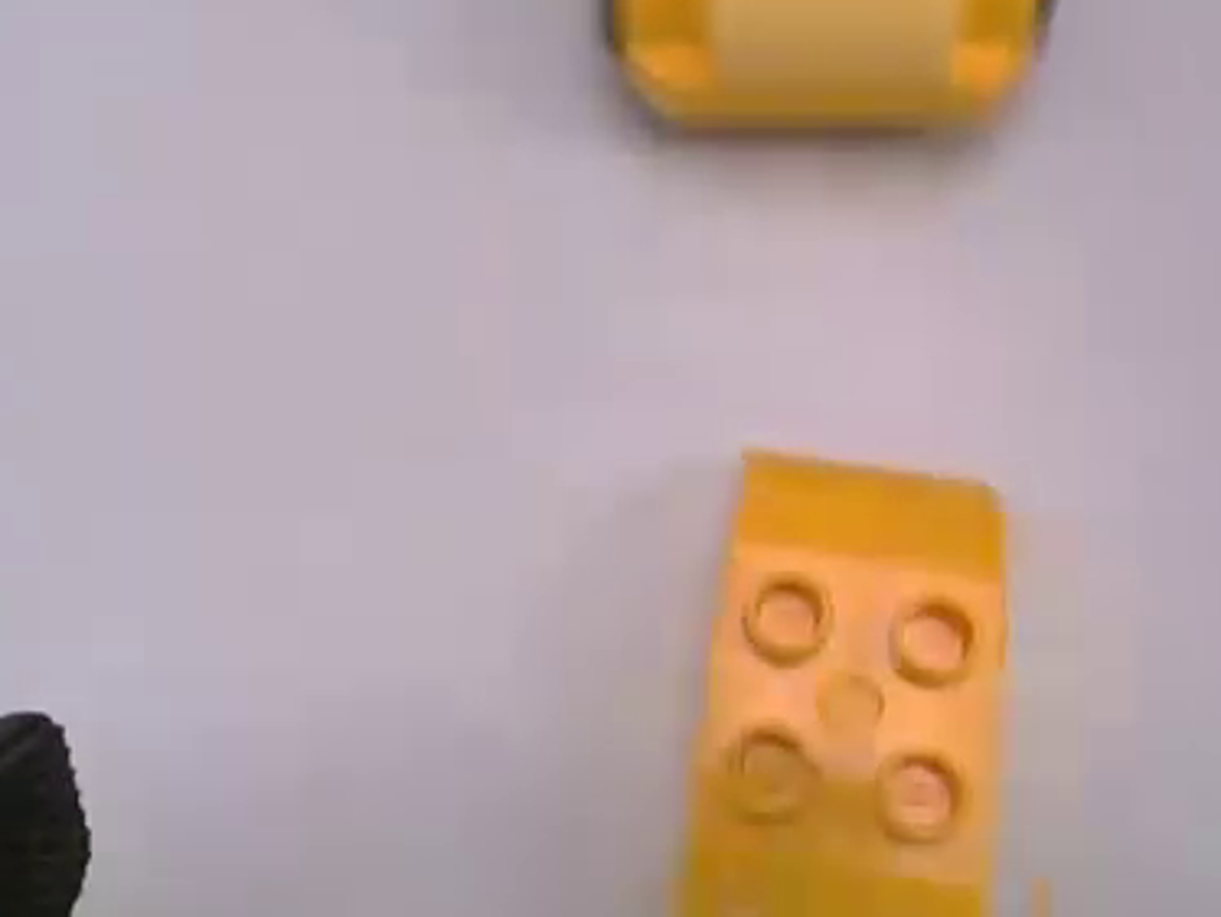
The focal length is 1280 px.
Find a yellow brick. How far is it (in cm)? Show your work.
Position in the image: (840, 748)
Endpoints: (699, 728), (1000, 765)
Span in the image = sqrt((1000 - 699)^2 + (765 - 728)^2) = 303 px
True span: about 3.1 cm
Distance from the camera = focal length * true span / span in the image = 1280 * 3.1 / 303 = 13.1 cm
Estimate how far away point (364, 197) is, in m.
0.18
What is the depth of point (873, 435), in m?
0.17
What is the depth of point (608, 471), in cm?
16.7
